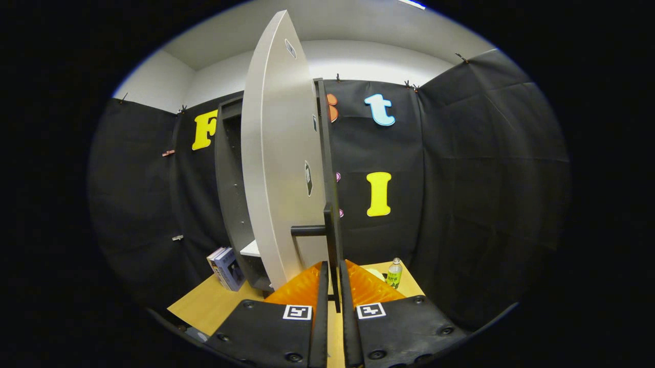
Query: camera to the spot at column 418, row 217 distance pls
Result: Somewhere near 103.5 centimeters.
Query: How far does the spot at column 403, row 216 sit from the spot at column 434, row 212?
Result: It comes to 21.2 centimeters.
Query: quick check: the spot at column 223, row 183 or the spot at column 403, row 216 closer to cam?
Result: The nearer one is the spot at column 223, row 183.
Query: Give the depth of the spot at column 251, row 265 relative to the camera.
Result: Depth: 52.8 centimeters.
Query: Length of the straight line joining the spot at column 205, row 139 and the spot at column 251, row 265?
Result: About 87.3 centimeters apart.
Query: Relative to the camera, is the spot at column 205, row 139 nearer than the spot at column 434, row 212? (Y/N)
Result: Y
